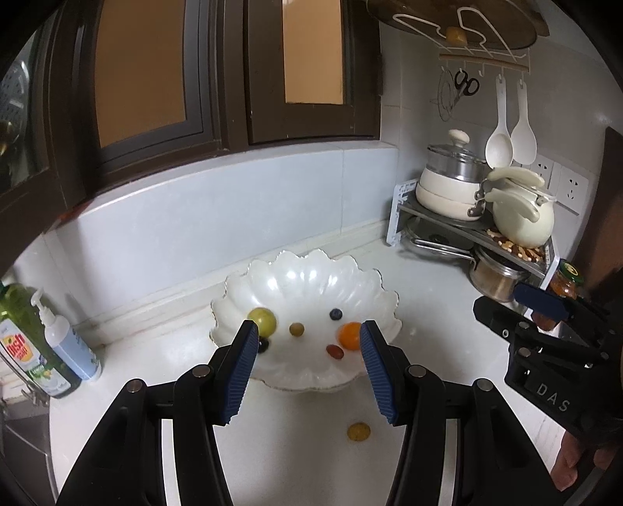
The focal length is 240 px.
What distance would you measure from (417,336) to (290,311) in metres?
0.226

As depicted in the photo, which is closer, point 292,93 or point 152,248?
point 152,248

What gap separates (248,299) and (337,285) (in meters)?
0.163

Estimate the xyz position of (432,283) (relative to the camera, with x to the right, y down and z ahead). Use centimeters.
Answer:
(27.2, 4.3, 47.3)

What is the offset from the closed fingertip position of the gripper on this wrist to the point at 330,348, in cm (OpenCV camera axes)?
(3.3, 8.8, 20.4)

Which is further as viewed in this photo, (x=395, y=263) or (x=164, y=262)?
(x=395, y=263)

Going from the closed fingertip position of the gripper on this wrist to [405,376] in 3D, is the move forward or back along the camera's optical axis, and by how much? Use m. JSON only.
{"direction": "back", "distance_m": 0.057}

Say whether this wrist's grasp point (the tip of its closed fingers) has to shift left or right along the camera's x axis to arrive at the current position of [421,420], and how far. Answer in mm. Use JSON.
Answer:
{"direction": "right", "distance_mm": 32}

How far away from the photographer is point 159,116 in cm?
34.0

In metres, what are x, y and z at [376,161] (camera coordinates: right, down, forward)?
(0.159, -0.240, 0.508)

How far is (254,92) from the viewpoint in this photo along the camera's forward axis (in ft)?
1.145

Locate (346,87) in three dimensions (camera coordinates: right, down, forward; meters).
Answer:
(0.091, -0.424, 0.454)

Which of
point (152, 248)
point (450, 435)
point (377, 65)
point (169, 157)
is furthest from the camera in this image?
point (377, 65)

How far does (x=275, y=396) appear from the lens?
0.952 ft

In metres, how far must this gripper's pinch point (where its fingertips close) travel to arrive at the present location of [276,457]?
0.218

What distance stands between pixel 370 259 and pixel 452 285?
8.10 inches

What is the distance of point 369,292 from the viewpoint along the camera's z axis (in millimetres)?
394

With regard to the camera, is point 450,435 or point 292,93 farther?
point 292,93

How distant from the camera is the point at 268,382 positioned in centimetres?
25.4

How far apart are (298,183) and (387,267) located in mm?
273

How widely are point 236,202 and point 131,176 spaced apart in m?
0.218

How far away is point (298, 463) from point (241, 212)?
1.286ft

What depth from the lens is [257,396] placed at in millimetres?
289

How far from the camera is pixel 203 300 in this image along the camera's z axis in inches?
16.64

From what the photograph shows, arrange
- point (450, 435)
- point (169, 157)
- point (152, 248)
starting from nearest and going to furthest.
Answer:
point (450, 435) < point (152, 248) < point (169, 157)

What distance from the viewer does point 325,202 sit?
49.1 centimetres

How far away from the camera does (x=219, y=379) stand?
7.4 centimetres
